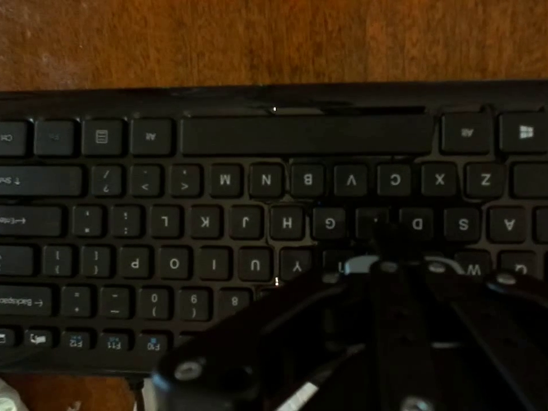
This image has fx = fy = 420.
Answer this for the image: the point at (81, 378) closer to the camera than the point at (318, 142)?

Nope.

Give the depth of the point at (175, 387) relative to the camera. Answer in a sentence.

From where the picture was taken, the point at (175, 387) is about 0.083 m away.

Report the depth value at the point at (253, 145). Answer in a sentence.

In this image, the depth of the point at (253, 145) is roughly 0.189 m.

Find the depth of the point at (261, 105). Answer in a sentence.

The point at (261, 105) appears at a camera distance of 0.190 m.

